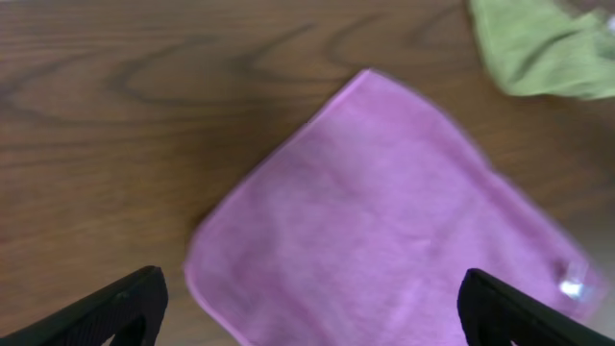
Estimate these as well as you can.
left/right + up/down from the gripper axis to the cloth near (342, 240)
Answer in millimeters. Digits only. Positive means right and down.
28, 95
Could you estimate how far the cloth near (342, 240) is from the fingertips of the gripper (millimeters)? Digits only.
173
